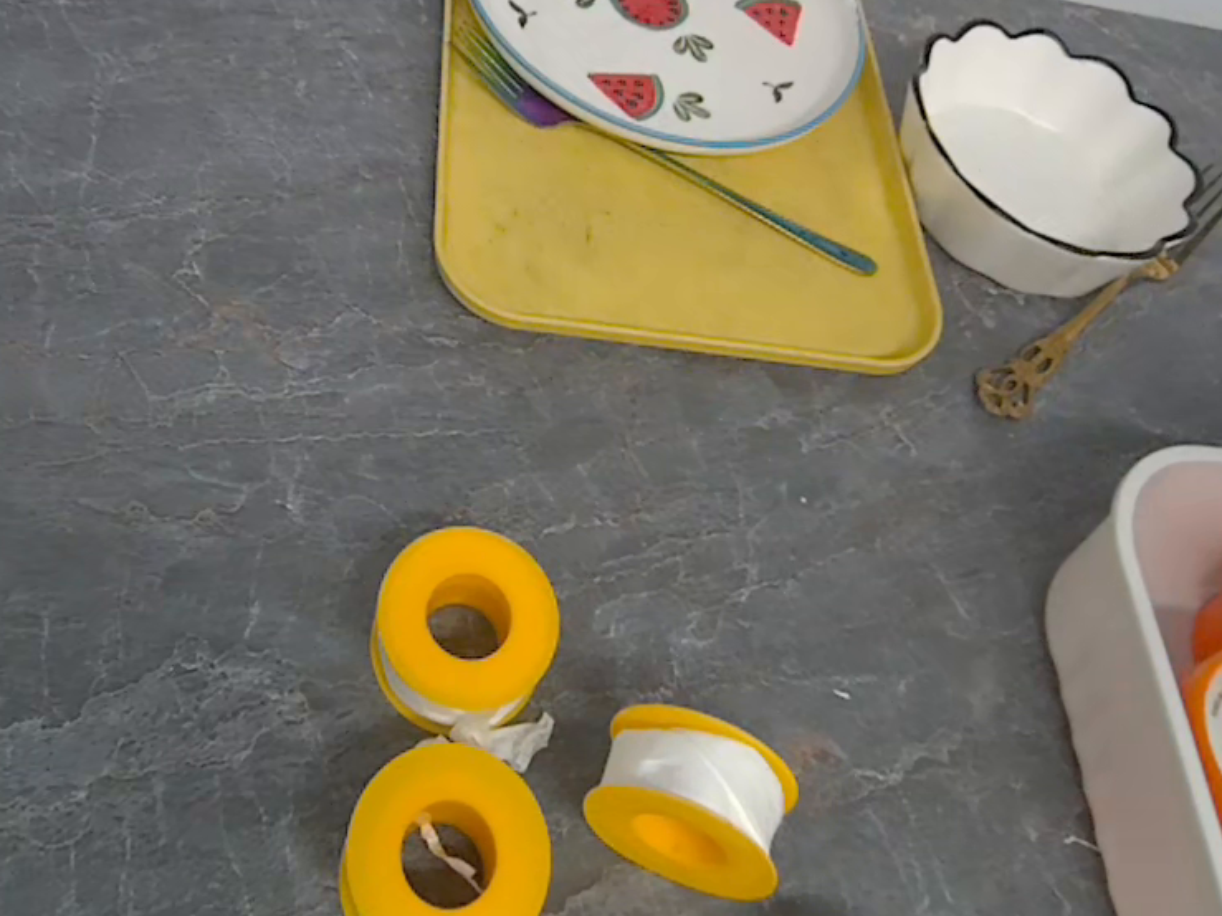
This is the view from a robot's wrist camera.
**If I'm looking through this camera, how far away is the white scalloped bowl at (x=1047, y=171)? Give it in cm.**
55.2

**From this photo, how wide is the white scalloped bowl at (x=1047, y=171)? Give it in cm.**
13.3

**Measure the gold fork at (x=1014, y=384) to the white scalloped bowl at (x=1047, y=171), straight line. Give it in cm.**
13.1

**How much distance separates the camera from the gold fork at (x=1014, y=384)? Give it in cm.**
48.0

